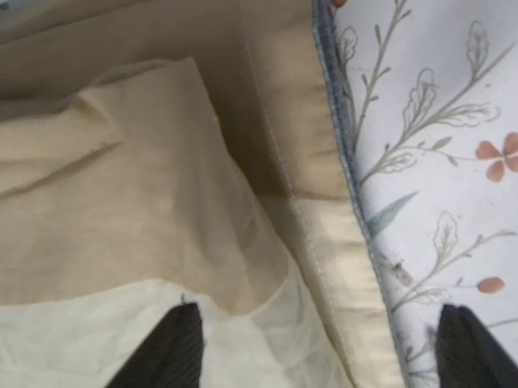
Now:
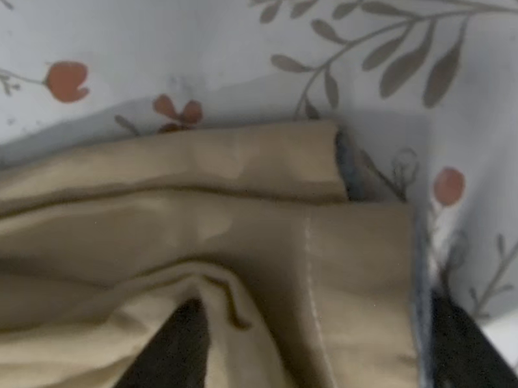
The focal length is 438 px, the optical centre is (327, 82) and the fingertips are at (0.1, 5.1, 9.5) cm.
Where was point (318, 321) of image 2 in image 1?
[254, 72]
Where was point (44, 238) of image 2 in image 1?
[40, 62]
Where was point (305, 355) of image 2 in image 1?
[246, 118]
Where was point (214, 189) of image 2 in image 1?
out of view
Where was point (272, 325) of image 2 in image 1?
[214, 97]
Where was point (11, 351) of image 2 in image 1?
[4, 132]
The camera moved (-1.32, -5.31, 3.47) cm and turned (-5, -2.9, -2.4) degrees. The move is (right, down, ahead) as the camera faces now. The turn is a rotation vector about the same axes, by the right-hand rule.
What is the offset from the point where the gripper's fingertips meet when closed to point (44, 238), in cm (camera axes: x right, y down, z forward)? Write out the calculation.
In image 1: (40, 62)
Lens distortion: small
Without the rotation = (40, 62) rotated by (5, 2.9, 2.4) degrees = (70, 13)
Disparity in y = 13 - 238 = -225 px
Pixels from centre = 13 - 82 = -69 px
Depth = (focal length · move down - pixels from centre · move ahead) / disparity = (438 · (-5.31) - (-69) · 3.47) / (-225) = (-2325.78 - (-239.43)) / (-225) = -2086.35 / (-225) = 9.3 cm
Right of the camera ≈ -6.0 cm
Down from the camera ≈ 3.1 cm
Offset = (right, down, depth) - fingertips = (-6.0, 3.1, 9.3) - (0.1, 5.1, 9.5) = (-6.1, -2.0, -0.2) cm
If I closed now, would that point be between the fingertips? no
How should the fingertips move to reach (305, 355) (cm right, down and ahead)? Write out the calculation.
In image 1: (246, 118)
Lens distortion: small
Without the rotation = (246, 118) rotated by (5, 2.9, 2.4) degrees = (268, 77)
Disparity in y = 77 - 355 = -278 px
Pixels from centre = 77 - 82 = -5 px
Depth = (focal length · move down - pixels from centre · move ahead) / disparity = (438 · (-5.31) - (-5) · 3.47) / (-278) = (-2325.78 - (-17.35)) / (-278) = -2308.43 / (-278) = 8.3 cm
Right of the camera ≈ -0.4 cm
Down from the camera ≈ 4.8 cm
Offset = (right, down, depth) - fingertips = (-0.4, 4.8, 8.3) - (0.1, 5.1, 9.5) = (-0.5, -0.3, -1.2) cm
If I closed now, would that point be between the fingertips? yes
